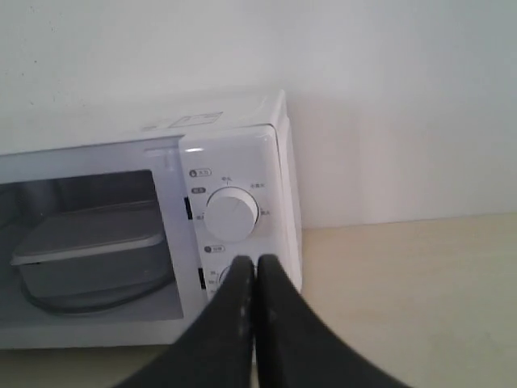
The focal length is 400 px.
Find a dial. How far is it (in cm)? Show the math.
Pixel: (232, 213)
Edges: (223, 241), (238, 188)
Size in pixels = √((238 - 223)² + (241 - 188)²) = 55 px
Actual size ≈ 4.9 cm
Depth = focal length · actual size / size in pixels = 400 · 4.9 / 55 = 35.6 cm
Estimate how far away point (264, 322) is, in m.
0.088
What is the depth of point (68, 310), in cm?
47.8
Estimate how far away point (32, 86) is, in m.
0.684
